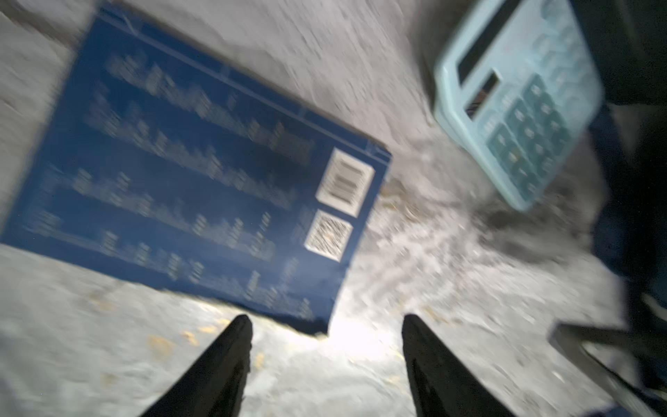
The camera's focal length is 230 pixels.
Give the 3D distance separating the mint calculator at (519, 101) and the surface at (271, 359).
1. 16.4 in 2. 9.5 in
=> 2
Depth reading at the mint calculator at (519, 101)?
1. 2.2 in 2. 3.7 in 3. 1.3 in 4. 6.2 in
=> 4
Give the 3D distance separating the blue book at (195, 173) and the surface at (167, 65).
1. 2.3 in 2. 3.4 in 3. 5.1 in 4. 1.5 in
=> 1
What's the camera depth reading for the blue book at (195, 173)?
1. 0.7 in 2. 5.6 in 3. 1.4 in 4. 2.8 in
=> 2
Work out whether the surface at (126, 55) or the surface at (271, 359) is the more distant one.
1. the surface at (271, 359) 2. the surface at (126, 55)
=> 1
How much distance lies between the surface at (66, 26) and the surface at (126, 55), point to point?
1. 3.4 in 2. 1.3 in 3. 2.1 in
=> 2
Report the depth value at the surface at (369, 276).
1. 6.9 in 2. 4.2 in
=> 1
